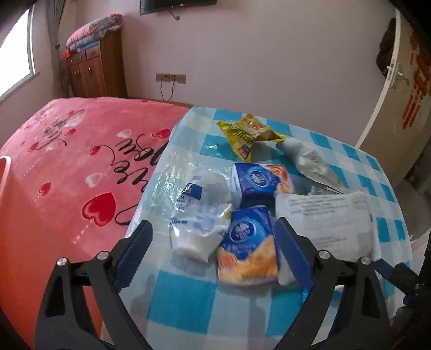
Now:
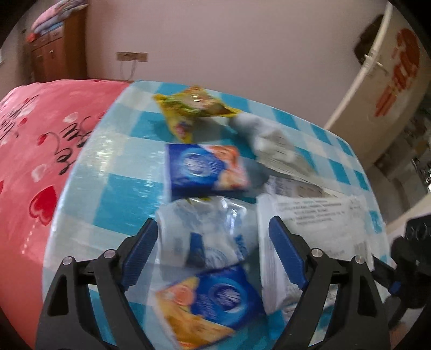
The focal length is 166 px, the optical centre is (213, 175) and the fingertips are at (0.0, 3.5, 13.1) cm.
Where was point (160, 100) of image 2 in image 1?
[225, 127]
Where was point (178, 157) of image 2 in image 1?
[246, 173]
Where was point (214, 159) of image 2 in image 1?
[271, 175]
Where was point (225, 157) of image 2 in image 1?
[278, 173]
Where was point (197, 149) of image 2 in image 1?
[258, 167]
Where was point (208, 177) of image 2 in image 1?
[268, 187]
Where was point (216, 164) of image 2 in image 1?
[273, 178]
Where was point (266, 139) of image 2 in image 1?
[305, 158]
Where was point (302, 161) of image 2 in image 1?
[333, 174]
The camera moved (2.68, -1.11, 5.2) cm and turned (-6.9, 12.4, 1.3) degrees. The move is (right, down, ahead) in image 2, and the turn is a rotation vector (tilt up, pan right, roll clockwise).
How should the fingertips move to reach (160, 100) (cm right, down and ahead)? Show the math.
In image 1: (225, 127)
Lens distortion: too large to triangulate
Depth ≈ 17.4 cm
Right of the camera ≈ -6.2 cm
Down from the camera ≈ -8.8 cm
Offset = (right, down, depth) − fingertips = (-6.2, -8.8, 17.4) − (0.0, 3.5, 13.1) = (-6.2, -12.3, 4.3) cm
If I closed now, would that point be between the fingertips? no
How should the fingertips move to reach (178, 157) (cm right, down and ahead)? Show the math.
In image 1: (246, 173)
Lens distortion: small
Without the rotation = (246, 173) rotated by (6.9, -12.4, -1.3) degrees = (209, 153)
Parallax in x = 209 − 178 = 31 px
Pixels from centre = 209 − 213 = -4 px
Depth = (focal length × move right − pixels from centre × move ahead) ÷ parallax = (166 × 2.68 − (-4) × 5.2) ÷ 31 = (444.88 − (-20.8)) ÷ 31 = 465.68 ÷ 31 = 15.0 cm
Right of the camera = (x − centre x) × depth ÷ focal length = (178 − 213) × 15.0 ÷ 166 = -3.2 cm
Down from the camera = (y − centre y) × depth ÷ focal length = (157 − 175) × 15.0 ÷ 166 = -1.6 cm
Offset = (right, down, depth) − fingertips = (-3.2, -1.6, 15.0) − (0.0, 3.5, 13.1) = (-3.2, -5.1, 1.9) cm
If I closed now, would that point be between the fingertips? no
